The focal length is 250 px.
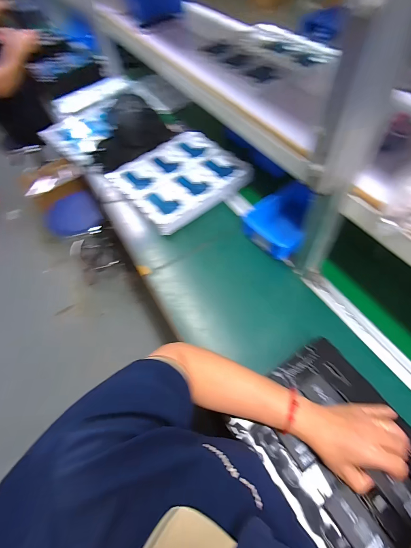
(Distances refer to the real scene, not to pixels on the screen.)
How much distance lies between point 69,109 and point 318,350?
4.163 ft

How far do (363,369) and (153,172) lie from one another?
72.0 cm

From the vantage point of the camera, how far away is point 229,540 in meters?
0.158

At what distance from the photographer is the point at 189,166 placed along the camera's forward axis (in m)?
0.761

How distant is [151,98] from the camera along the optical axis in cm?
107.5

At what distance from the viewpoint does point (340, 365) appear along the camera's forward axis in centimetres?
41.1

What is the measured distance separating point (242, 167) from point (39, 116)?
146.2cm

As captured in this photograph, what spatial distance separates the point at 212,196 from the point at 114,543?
0.673m

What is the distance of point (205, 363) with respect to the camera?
38.1cm

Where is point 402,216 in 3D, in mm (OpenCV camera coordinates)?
(274, -79, 345)

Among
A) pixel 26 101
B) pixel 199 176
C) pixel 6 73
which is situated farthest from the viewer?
pixel 26 101

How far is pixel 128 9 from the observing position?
3.204ft

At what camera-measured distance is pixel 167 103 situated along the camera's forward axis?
1048 mm

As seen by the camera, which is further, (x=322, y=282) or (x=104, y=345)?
(x=104, y=345)

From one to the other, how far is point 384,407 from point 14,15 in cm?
284.4

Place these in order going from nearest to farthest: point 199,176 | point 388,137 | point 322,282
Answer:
point 388,137 < point 322,282 < point 199,176

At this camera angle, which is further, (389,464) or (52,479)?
(389,464)

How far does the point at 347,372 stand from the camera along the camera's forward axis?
0.403 meters

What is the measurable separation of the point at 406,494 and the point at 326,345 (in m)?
0.208

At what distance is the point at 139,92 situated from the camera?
1113mm

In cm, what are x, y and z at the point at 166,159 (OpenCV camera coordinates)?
(-11.9, -34.8, 78.9)

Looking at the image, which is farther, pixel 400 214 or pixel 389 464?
pixel 400 214

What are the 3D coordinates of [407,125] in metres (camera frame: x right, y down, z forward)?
(0.318, -0.232, 0.395)
